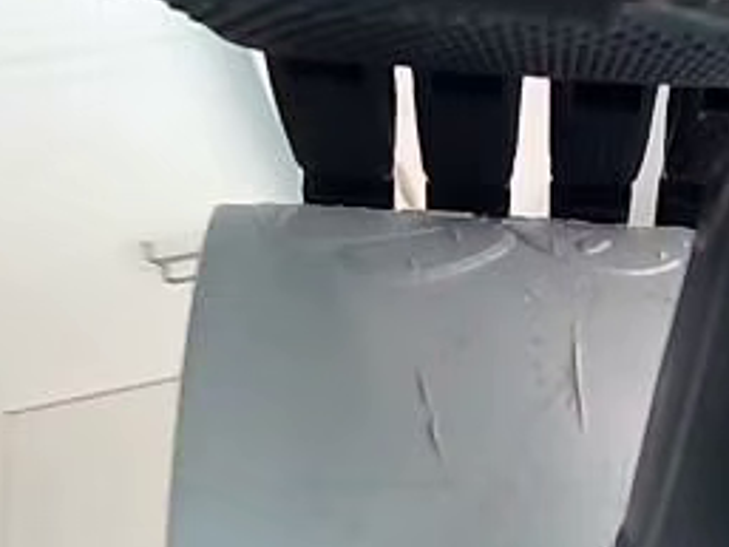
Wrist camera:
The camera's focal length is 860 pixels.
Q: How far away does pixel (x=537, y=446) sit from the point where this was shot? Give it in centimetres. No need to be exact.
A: 10cm
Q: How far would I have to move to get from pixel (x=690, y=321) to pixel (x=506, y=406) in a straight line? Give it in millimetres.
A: 44mm
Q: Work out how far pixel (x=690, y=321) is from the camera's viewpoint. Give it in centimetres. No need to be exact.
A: 6cm
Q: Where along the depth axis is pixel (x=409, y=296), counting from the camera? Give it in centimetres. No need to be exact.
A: 11cm
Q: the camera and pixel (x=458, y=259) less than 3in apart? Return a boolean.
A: False
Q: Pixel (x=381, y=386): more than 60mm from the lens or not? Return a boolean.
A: True
